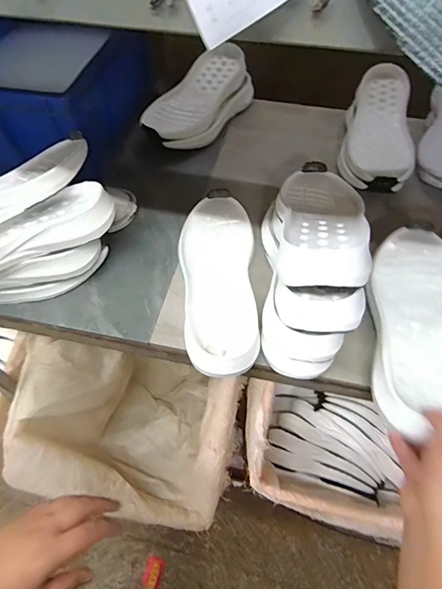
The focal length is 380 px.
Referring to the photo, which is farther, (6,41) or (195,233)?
(6,41)

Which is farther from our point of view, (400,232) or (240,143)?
(240,143)

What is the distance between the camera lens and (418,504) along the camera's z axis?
1.060ft

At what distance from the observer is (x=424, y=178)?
656 millimetres

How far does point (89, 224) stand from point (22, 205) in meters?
0.08

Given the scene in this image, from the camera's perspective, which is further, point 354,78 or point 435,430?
point 354,78

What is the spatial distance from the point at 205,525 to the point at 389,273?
61.3 cm

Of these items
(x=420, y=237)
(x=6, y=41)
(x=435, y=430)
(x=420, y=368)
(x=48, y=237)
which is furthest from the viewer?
(x=6, y=41)

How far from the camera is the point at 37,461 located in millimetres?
824

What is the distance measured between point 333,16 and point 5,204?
41.2 centimetres

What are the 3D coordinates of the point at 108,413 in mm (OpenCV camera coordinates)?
(-300, 318, 1019)

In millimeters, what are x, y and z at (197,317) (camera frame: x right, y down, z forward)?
(-29, 29, 471)

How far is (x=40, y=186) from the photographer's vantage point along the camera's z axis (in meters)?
0.46

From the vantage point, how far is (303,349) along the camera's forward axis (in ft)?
1.35

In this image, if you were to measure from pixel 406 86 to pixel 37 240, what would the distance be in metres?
0.70

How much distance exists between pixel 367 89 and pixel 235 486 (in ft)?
3.80

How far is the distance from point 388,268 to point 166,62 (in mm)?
588

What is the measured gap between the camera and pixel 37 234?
1.480 ft

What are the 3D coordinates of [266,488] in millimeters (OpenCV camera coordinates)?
(93, 394, 771)

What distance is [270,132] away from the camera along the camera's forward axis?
30.18 inches

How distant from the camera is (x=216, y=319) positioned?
0.47 metres

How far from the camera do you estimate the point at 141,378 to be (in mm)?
1205

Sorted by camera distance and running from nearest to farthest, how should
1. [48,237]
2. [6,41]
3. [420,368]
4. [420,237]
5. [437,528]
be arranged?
[437,528], [420,368], [48,237], [420,237], [6,41]
